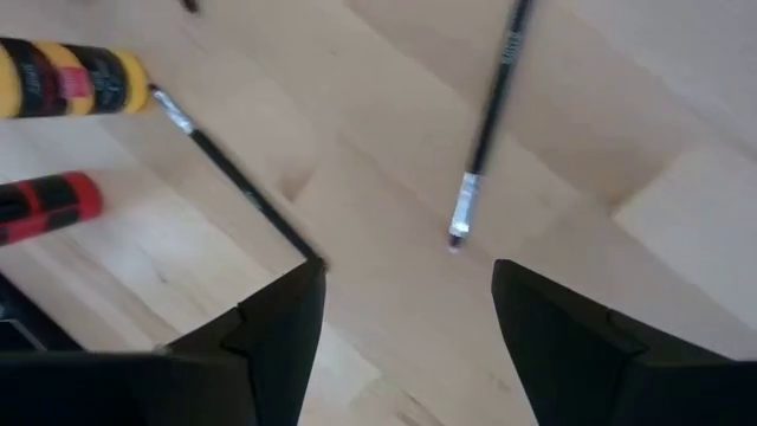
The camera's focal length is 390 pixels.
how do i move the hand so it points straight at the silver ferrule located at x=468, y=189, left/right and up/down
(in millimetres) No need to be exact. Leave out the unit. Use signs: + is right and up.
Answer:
[31, 3]
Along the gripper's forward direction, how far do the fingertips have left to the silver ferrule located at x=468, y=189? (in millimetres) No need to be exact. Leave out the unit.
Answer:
71
